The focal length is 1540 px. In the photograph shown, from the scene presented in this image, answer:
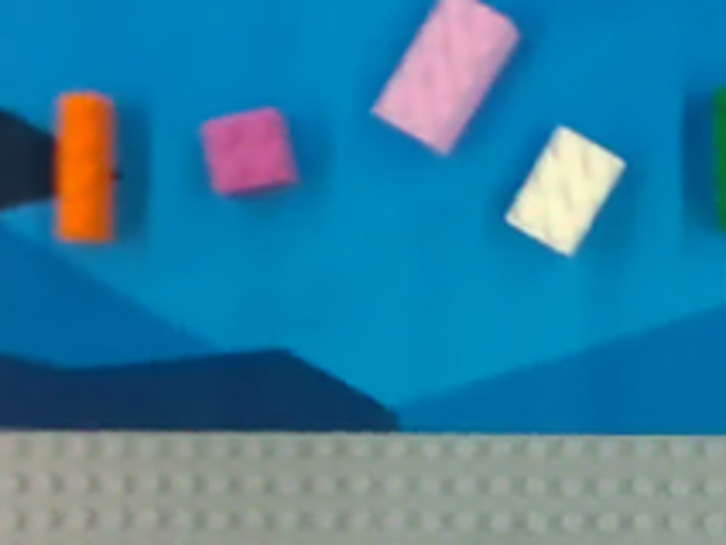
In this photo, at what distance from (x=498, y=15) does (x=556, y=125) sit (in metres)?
0.03

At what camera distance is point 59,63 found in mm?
374

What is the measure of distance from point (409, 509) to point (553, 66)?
106 millimetres

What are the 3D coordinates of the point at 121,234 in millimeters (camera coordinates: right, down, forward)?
(-54, -8, 369)

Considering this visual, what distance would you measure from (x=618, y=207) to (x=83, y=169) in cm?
12.0

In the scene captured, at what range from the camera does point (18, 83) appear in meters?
0.38

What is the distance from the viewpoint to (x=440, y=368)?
353 millimetres

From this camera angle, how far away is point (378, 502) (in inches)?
13.92

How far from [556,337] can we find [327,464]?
6.0 cm

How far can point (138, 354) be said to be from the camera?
36.7 centimetres

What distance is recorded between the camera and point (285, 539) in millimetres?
357

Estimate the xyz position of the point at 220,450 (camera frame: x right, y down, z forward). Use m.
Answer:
(-0.032, 0.041, 0.360)

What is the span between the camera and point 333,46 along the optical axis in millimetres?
363

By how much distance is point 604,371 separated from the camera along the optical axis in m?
0.35

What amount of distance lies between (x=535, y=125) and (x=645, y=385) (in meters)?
0.06

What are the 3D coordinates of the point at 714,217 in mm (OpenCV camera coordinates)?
(79, -13, 343)

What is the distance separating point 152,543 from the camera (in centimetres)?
36.3

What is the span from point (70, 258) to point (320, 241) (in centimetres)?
5.8
